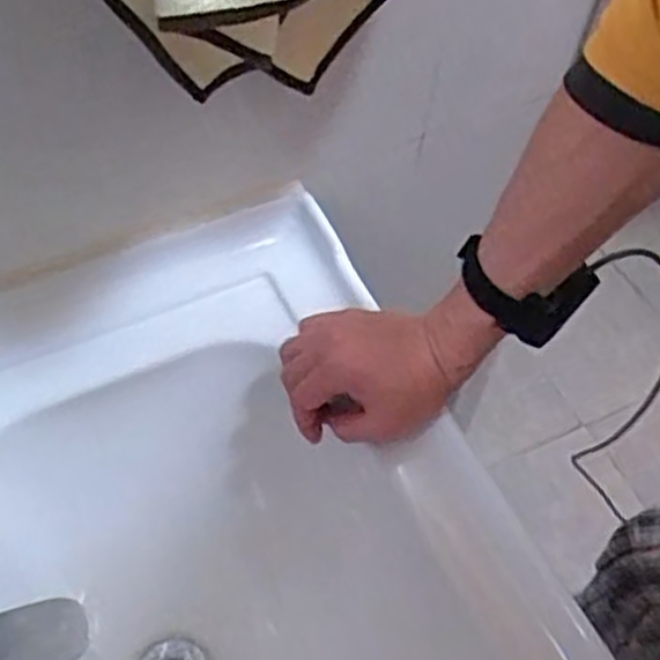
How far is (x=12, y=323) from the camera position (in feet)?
2.228

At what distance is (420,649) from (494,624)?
6.7 centimetres

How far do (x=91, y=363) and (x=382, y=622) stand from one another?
1.081 feet

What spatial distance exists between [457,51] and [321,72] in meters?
0.143

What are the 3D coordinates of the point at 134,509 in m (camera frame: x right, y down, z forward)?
(-0.160, 0.147, 0.692)

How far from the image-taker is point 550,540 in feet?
4.795

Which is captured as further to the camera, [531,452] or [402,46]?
[531,452]

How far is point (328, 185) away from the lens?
78.2 cm

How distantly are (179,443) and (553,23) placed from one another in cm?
48.2

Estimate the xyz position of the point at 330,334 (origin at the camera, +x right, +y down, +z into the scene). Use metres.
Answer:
(-0.001, 0.003, 0.649)

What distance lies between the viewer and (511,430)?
1.520 meters

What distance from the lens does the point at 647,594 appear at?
0.967 m

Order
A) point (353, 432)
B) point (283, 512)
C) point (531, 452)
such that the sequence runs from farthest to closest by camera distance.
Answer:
point (531, 452)
point (283, 512)
point (353, 432)

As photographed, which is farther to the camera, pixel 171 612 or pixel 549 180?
pixel 171 612

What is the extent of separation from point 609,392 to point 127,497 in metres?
1.126

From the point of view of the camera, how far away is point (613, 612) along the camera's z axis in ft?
3.587

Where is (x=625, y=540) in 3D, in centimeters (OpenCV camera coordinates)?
(32.6, 23.3, 98.0)

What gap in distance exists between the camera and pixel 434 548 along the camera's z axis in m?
0.765

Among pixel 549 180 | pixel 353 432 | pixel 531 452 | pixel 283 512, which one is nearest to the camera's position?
pixel 549 180

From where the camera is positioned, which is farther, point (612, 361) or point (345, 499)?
point (612, 361)

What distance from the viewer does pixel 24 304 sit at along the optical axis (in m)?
0.685

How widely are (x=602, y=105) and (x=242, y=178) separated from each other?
0.323 metres

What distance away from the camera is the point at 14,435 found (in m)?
0.651
